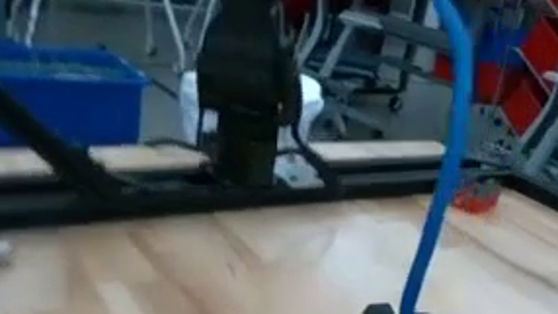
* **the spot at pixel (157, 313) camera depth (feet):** 1.3
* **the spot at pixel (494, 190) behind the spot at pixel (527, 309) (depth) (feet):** 0.7
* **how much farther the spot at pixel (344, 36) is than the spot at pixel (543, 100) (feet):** 2.1
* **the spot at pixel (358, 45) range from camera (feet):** 12.4
